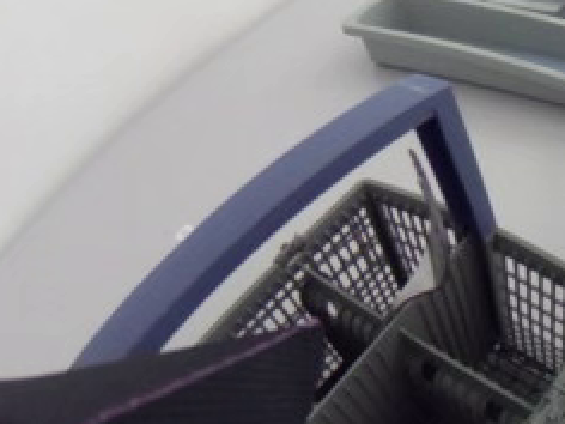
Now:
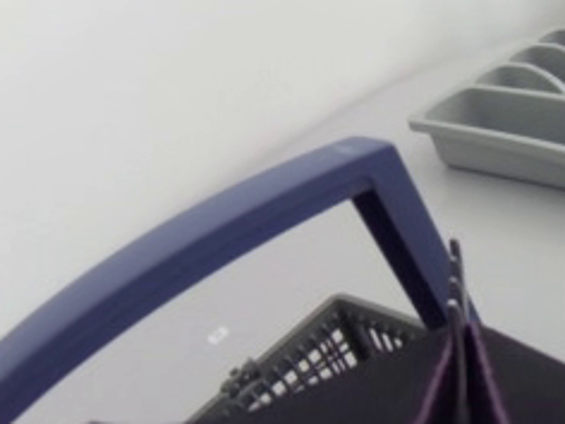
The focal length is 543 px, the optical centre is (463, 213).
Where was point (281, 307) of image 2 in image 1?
hidden
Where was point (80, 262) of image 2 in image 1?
[36, 181]
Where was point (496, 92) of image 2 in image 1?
out of view
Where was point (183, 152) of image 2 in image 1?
[125, 63]
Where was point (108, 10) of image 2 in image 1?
out of view
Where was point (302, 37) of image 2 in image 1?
out of view
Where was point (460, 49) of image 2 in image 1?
out of view
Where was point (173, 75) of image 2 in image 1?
out of view
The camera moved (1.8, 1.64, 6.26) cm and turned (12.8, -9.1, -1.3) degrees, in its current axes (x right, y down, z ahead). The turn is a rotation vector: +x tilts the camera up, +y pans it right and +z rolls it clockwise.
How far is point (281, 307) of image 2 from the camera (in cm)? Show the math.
Same point in image 1: hidden, so can't triangulate
Depth ≈ 42.5 cm
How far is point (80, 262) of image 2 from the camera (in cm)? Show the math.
Same point in image 1: (36, 181)
Lens distortion: too large to triangulate
Depth ≈ 54.0 cm
